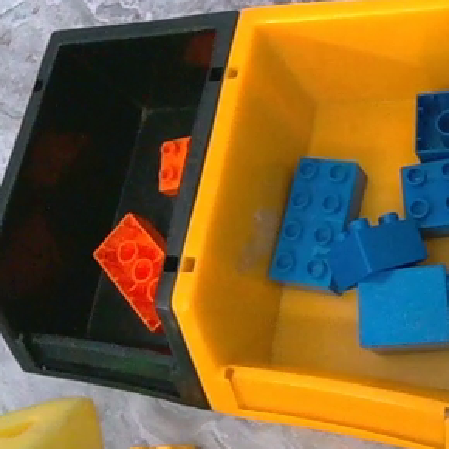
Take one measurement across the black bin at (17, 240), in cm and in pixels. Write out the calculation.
Actual size ≈ 18.2 cm
Edge pixels: (85, 381), (114, 26)
Apparent size = √((114 - 85)² + (381 - 26)²) = 356 px
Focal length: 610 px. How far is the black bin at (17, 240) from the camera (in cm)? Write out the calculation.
Depth = focal length · actual size / apparent size = 610 · 18.2 / 356 = 31.2 cm
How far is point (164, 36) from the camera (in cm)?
30.0
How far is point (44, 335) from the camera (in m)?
0.31
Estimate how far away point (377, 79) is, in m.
0.30
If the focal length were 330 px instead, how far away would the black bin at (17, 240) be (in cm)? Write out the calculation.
Depth = focal length · actual size / apparent size = 330 · 18.2 / 356 = 16.9 cm
